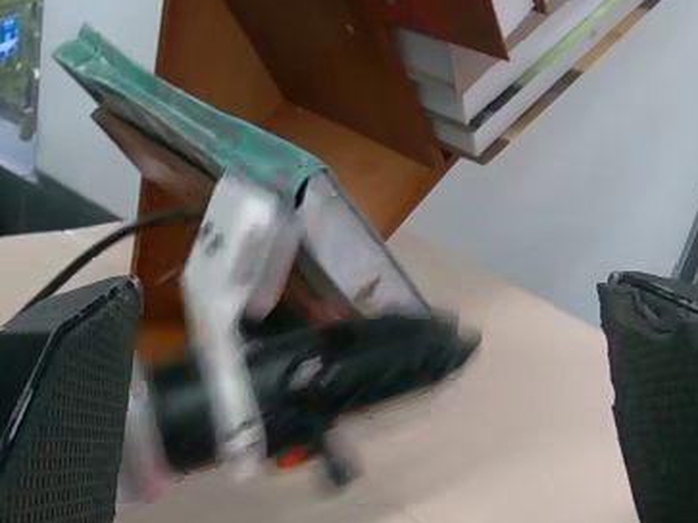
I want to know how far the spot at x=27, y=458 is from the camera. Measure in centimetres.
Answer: Maybe 7 cm.
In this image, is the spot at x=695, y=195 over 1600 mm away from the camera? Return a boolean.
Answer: False
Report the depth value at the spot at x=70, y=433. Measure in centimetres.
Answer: The camera is 8 cm from the spot at x=70, y=433.
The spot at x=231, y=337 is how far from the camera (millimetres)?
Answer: The spot at x=231, y=337 sits about 278 mm away.
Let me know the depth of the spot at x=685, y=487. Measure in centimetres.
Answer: Maybe 8 cm.
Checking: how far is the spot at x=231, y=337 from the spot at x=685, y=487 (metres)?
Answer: ~0.21 m
